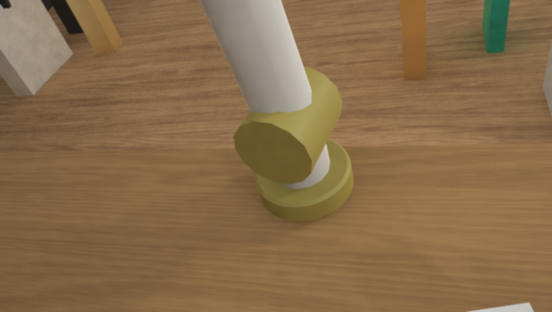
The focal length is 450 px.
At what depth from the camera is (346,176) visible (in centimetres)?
54.9

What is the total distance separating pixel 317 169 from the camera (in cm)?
53.9

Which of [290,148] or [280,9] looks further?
[290,148]

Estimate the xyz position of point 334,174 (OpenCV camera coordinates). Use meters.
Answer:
(0.072, 0.023, 0.553)

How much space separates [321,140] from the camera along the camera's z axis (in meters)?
0.494

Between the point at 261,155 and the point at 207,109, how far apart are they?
5.084ft

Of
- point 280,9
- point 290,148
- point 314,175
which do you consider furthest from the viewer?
point 314,175

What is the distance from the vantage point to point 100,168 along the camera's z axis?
2.403 feet

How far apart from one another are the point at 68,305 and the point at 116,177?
21.7cm

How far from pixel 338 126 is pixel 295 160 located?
49.76 inches

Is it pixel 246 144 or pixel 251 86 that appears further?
pixel 246 144

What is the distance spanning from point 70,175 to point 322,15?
1.938 meters

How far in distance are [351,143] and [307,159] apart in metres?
1.190

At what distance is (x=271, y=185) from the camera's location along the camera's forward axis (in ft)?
1.853

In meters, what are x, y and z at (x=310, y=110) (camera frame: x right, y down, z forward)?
(0.037, -0.049, 0.488)

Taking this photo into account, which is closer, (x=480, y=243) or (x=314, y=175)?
(x=480, y=243)

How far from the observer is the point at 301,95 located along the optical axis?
0.477 metres

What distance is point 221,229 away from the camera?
578 mm

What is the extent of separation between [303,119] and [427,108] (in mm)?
1328

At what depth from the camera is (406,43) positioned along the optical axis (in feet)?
5.634

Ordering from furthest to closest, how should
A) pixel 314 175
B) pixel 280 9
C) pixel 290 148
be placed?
pixel 314 175 → pixel 290 148 → pixel 280 9

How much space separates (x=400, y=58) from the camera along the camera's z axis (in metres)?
1.960

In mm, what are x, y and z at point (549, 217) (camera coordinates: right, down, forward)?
(292, 66, 484)
